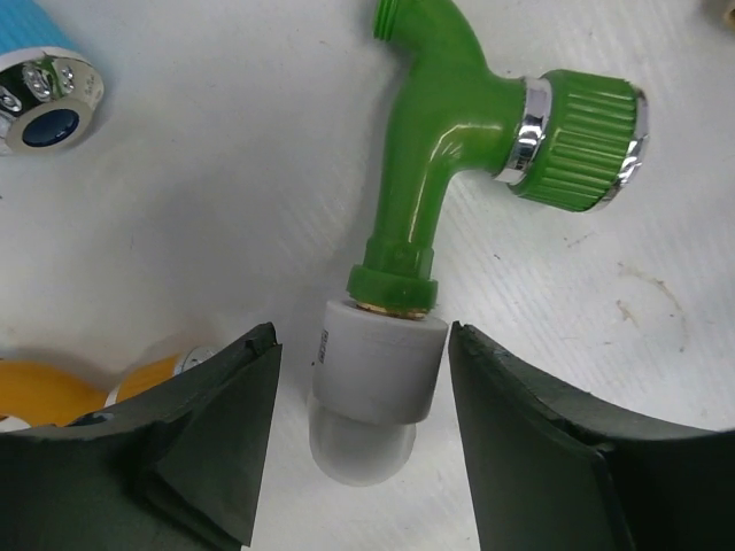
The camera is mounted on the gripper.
<question>Wedging a spacer between the white fitting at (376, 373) and the green tap, should it be placed just right or left of the green tap in the image? Answer in JSON.</question>
<answer>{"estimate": "left"}</answer>
<question>Compared with the green tap, which side edge of the frame is the white fitting farther from, right or left? Answer in JSON.</question>
<answer>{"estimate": "right"}</answer>
